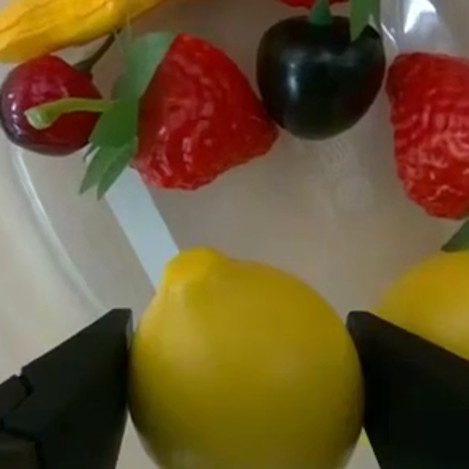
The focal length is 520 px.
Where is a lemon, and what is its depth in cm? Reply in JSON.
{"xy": [247, 389], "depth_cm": 8.2}
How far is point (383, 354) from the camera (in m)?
0.088
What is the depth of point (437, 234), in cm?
14.1
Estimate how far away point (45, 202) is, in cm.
18.3
